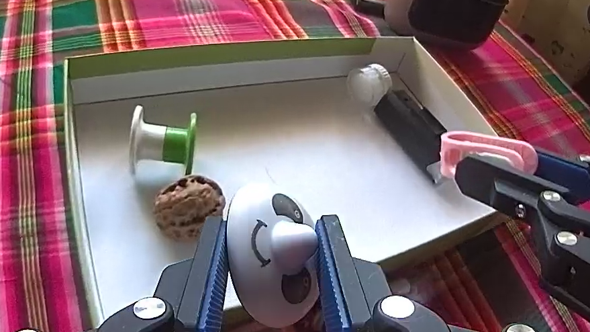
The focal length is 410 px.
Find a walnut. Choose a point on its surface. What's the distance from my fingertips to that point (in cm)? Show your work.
Where the fingertips would meet: pixel (268, 231), depth ≈ 13.1 cm
Walnut: pixel (189, 201), depth ≈ 16.7 cm
Ahead = object depth − fingertip depth = 16.7 − 13.1 = 3.6 cm
Right of the fingertips ≈ -3.3 cm
Down from the fingertips ≈ -0.3 cm
Straight-line distance = √(ahead² + right² + down²) = √(3.6² + (-3.3)² + (-0.3)²) = 4.9 cm
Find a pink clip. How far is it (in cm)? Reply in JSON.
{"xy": [458, 143], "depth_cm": 17.3}
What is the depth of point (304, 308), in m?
0.109
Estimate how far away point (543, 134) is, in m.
0.314
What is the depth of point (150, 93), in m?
0.237
